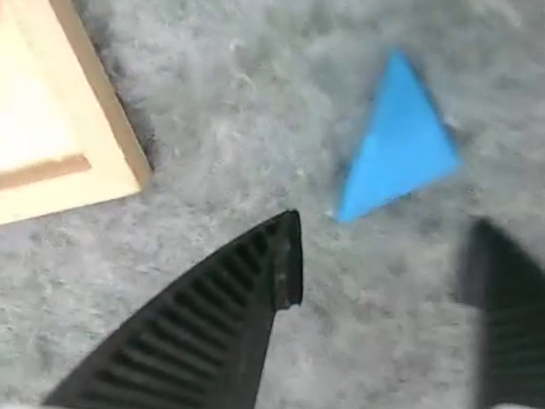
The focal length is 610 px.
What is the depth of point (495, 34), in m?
0.150
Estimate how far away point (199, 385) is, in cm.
8.5
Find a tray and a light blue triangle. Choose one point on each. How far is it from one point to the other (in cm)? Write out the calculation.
Tray: pixel (32, 35), depth ≈ 14.9 cm
Light blue triangle: pixel (401, 143), depth ≈ 15.9 cm
Gap across the image ≈ 9.5 cm
Depth gap = 15.9 - 14.9 = 1.0 cm
Distance = √(gap across the image² + depth gap²) = √(9.5² + 1.0²) = 9.6 cm
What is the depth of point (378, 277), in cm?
18.4
